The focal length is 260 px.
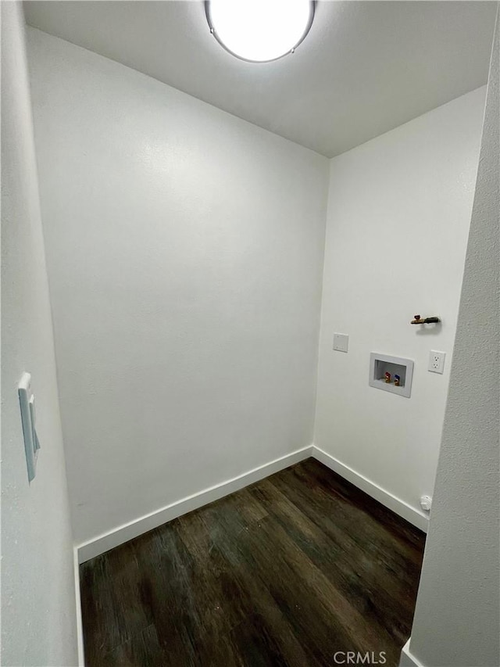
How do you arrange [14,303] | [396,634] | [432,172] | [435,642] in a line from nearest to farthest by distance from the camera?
1. [14,303]
2. [435,642]
3. [396,634]
4. [432,172]

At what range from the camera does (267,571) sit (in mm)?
1365

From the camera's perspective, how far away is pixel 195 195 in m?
1.49

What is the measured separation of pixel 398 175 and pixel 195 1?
1.32 metres

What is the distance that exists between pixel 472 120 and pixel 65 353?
2.31m

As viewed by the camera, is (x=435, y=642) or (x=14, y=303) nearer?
(x=14, y=303)

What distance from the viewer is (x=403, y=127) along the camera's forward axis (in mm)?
1585

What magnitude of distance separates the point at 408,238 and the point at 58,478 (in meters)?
2.06

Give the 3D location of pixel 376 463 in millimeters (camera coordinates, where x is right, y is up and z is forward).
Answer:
(886, -911, 1853)

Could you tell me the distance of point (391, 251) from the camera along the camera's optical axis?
1.70m

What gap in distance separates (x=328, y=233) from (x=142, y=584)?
2443mm

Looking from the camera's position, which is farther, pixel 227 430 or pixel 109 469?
pixel 227 430

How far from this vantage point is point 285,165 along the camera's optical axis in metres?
1.80

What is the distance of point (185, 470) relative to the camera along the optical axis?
5.49ft

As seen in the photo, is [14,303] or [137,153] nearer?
[14,303]

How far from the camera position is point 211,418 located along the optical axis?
5.66 ft

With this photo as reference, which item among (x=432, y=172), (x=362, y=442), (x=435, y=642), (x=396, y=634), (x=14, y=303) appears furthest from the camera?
(x=362, y=442)

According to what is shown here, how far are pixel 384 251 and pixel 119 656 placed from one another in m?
2.39

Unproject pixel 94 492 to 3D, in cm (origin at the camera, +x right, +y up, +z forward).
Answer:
(-81, -83, 138)

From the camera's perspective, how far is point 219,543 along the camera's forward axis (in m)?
1.51

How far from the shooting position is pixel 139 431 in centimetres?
148

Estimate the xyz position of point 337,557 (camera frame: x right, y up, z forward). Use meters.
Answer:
(0.48, -1.22, 1.44)

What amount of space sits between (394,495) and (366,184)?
2104 millimetres
